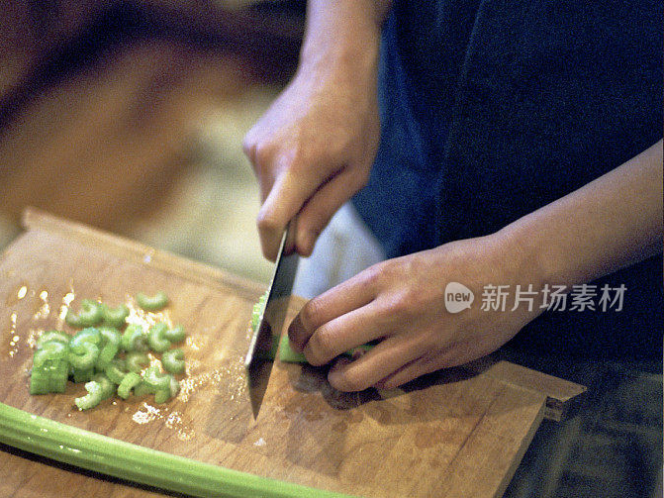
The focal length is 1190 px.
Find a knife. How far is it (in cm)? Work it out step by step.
Position in the image: (270, 325)
Endpoints: (254, 418), (288, 226)
Apparent size = √((288 - 254)² + (418 - 226)²) = 195 px
True size ≈ 12.7 cm
Distance = focal length × true size / apparent size = 1190 × 12.7 / 195 = 77.5 cm
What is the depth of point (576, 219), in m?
0.713
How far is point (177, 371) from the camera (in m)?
0.794
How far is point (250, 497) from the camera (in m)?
0.711
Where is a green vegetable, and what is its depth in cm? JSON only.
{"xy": [201, 472], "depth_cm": 71.9}
